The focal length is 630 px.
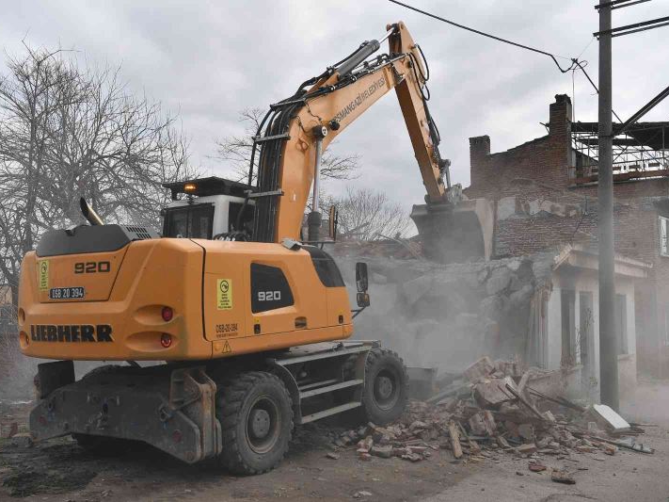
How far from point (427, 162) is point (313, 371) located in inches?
219

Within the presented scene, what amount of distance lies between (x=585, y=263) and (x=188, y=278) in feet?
35.9

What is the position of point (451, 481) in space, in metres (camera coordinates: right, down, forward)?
(1.24, 2.45, 6.65)

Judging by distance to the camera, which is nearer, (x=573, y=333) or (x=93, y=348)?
(x=93, y=348)

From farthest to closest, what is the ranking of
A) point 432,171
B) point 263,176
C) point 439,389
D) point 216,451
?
1. point 432,171
2. point 439,389
3. point 263,176
4. point 216,451

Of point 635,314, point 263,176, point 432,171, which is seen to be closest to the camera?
point 263,176

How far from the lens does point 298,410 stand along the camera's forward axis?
6976 mm

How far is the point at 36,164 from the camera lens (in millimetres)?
12902

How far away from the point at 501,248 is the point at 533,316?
381 inches

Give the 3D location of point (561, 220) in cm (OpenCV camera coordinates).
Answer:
(790, -105, 2183)

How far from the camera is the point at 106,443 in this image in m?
7.24

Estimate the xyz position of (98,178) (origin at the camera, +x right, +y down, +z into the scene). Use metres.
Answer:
(-5.18, -1.59, 13.73)

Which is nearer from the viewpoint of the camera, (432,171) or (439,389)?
(439,389)

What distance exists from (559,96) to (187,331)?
74.3ft

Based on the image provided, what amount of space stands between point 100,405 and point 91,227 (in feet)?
5.79

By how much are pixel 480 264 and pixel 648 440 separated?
462cm

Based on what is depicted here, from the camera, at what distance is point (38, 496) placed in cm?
557

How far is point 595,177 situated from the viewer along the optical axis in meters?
23.0

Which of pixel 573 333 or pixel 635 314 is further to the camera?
pixel 635 314

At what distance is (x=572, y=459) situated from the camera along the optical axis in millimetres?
7912

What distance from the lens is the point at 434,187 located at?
1279 cm

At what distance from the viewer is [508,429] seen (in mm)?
8517

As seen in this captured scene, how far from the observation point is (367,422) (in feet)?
27.3
